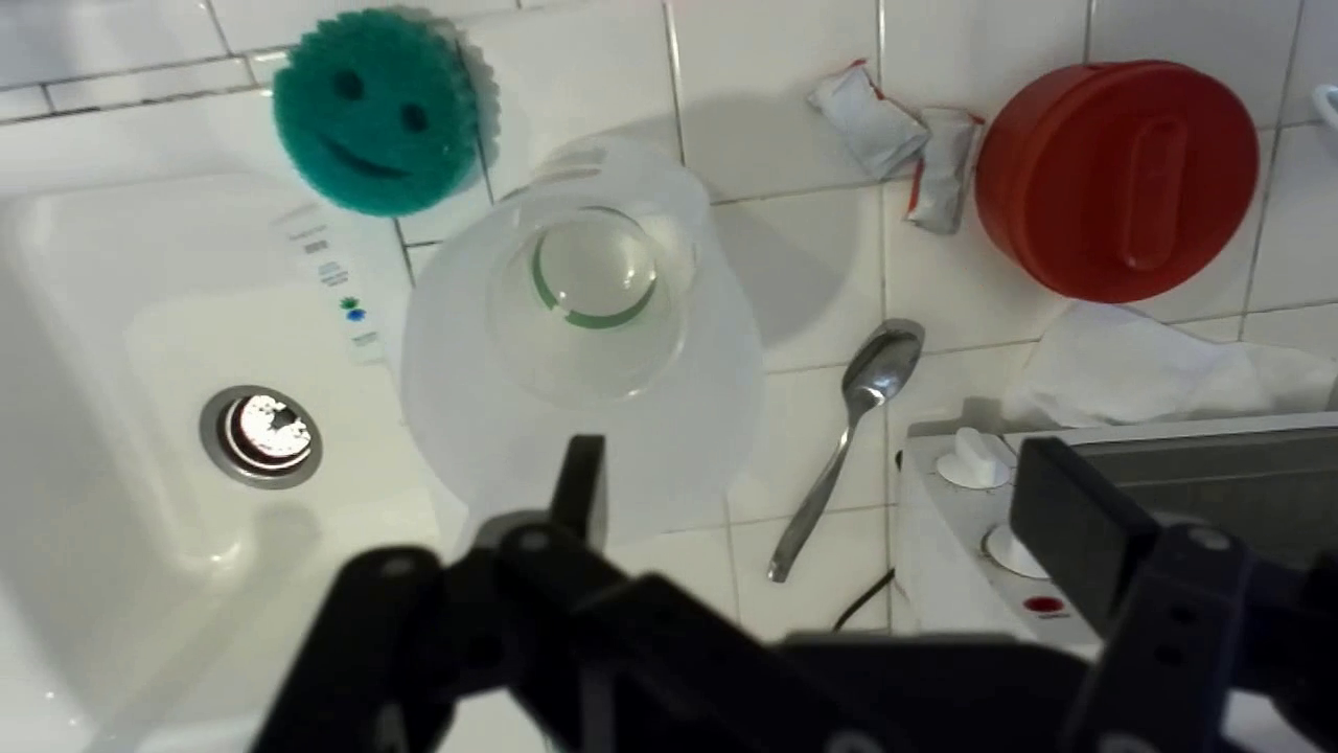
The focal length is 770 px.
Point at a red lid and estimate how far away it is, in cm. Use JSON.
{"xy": [1140, 155], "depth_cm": 36.8}
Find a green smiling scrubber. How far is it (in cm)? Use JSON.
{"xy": [373, 95], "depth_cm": 37.6}
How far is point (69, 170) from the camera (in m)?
0.42
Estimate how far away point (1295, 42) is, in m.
0.41
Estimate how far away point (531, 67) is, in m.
0.41
